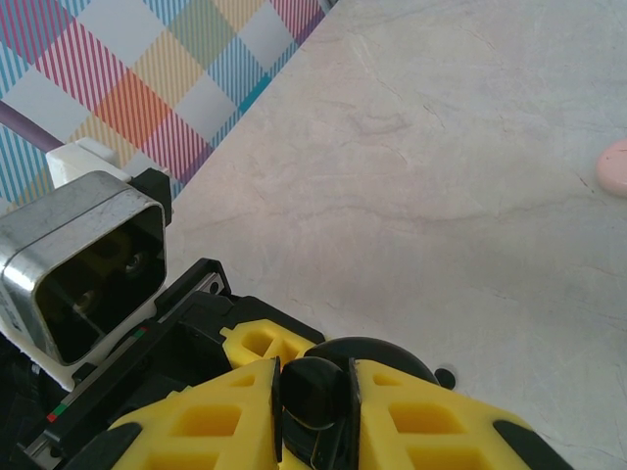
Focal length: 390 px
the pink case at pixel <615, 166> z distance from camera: 28 cm
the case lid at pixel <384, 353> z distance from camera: 12 cm
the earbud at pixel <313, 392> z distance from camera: 9 cm
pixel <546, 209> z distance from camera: 31 cm
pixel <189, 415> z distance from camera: 7 cm
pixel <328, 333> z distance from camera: 36 cm
